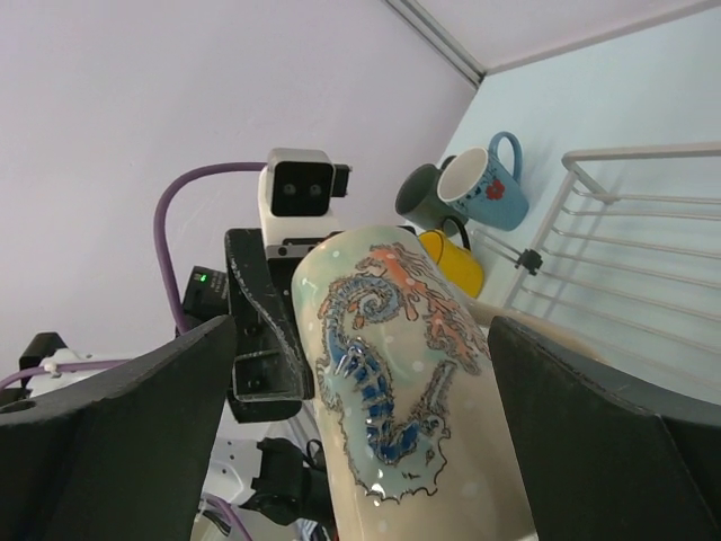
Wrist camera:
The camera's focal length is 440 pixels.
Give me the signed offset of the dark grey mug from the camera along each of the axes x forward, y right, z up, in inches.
25.2, 3.1, 3.9
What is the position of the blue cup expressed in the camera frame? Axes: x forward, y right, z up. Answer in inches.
20.5, 5.2, 4.0
